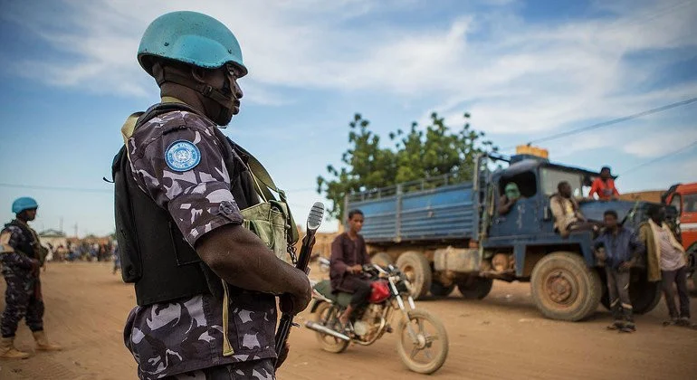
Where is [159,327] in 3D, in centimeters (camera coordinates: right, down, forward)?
(-55, 40, 143)

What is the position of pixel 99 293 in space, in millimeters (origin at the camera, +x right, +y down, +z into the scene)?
(-6294, 2616, 12453)

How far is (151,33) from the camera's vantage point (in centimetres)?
164

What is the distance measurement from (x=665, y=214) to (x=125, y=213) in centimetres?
972

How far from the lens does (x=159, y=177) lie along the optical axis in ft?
4.42

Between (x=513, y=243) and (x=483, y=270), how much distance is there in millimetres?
950

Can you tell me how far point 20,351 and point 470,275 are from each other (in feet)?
27.2

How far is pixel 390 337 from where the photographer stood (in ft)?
23.0

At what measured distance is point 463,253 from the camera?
1022cm

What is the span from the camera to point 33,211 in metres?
6.04

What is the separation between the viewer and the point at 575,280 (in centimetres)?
795

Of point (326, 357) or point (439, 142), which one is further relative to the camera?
point (439, 142)

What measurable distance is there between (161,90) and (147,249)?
1.80 feet

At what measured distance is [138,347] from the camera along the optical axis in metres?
1.47

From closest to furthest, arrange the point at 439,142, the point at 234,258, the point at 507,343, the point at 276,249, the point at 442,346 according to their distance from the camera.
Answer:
the point at 234,258 < the point at 276,249 < the point at 442,346 < the point at 507,343 < the point at 439,142

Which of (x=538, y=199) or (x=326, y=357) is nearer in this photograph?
(x=326, y=357)

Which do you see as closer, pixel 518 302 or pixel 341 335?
pixel 341 335

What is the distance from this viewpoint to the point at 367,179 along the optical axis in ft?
73.3

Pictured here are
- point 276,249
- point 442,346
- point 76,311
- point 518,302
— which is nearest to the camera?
point 276,249

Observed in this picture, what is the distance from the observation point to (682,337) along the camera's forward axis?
659cm

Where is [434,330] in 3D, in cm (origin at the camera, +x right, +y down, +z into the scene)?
(93, 153, 535)

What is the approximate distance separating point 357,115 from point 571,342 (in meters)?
18.7

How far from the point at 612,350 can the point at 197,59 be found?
19.9ft
